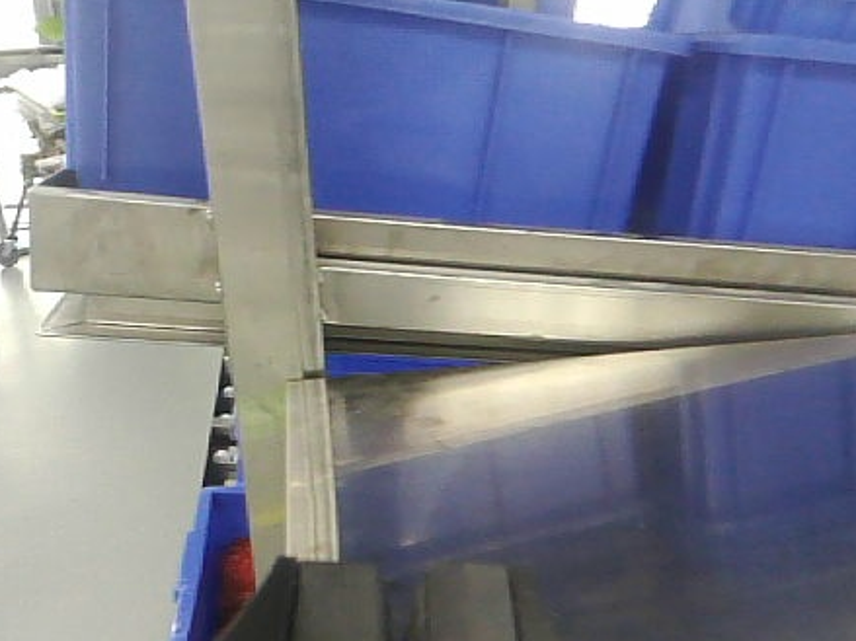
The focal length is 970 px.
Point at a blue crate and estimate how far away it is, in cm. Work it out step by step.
Position in the image: (808, 143)
Opposite edges: (836, 246), (852, 46)
Apparent size = √((852 - 836)² + (246 - 46)²) = 201 px
True size ≈ 14.3 cm
Distance = focal length · true size / apparent size = 970 · 14.3 / 201 = 69.0 cm
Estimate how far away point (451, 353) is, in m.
0.658
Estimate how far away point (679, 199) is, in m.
0.759
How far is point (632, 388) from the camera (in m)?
0.609
